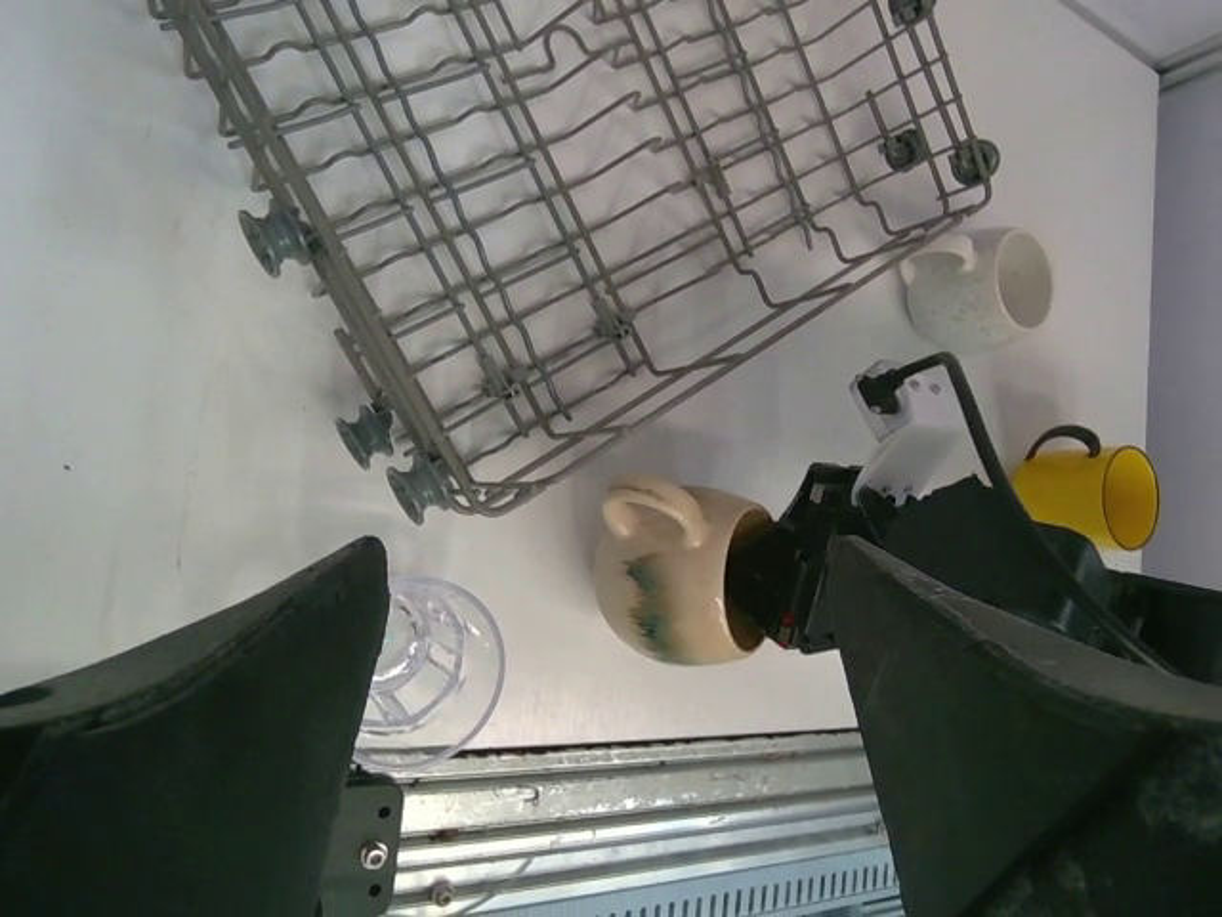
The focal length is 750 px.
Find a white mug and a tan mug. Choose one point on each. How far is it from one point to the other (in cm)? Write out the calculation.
White mug: pixel (982, 285), depth ≈ 54.2 cm
Tan mug: pixel (659, 564), depth ≈ 39.1 cm
Offset in the image plane ≈ 30.7 cm
Depth offset = 54.2 - 39.1 = 15.1 cm
Straight-line distance = sqrt(offset in the image plane^2 + depth offset^2) = sqrt(30.7^2 + 15.1^2) = 34.2 cm
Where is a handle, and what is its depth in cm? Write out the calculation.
Pixel: (634, 491)
Edge pixels: (603, 502), (704, 516)
Size in the image = sqrt((704 - 603)^2 + (516 - 502)^2) = 102 px
Physical size ≈ 5.3 cm
Distance = focal length * physical size / size in the image = 750 * 5.3 / 102 = 39.0 cm
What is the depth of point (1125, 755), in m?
0.062
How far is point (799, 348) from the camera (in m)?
0.554
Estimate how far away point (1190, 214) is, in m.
0.827
